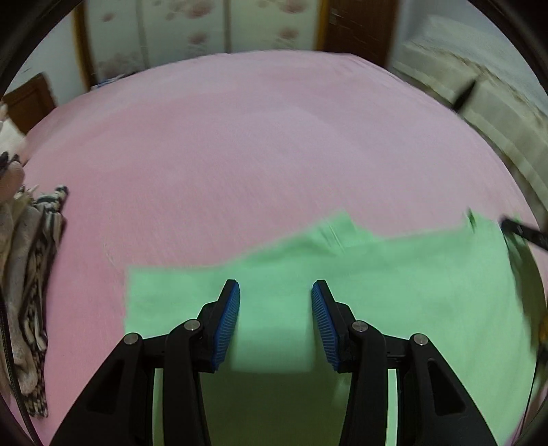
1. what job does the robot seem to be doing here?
handling or spreading out some fabric
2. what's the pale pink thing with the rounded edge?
it looks like a padded board or tabletop covered in pink fabric.
3. Which one is more distant from the lens: the green garment at (394, 274) or the point at (328, 144)? Answer in a sentence.
The point at (328, 144) is further.
4. How far is the green garment at (394, 274) from the point at (422, 188)? Measure in inches. Round it. Answer in a sentence.
My estimate is 4 in.
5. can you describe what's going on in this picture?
a piece of mint green fabric is spread over a pink surface, with two black gripper fingers reaching in from the bottom. another dark gripper seems to be holding the fabric at the right edge. there's some patterned cloth on the left and a blurry room behind.
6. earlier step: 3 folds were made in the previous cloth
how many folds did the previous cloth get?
the previous cloth got 3 folds.
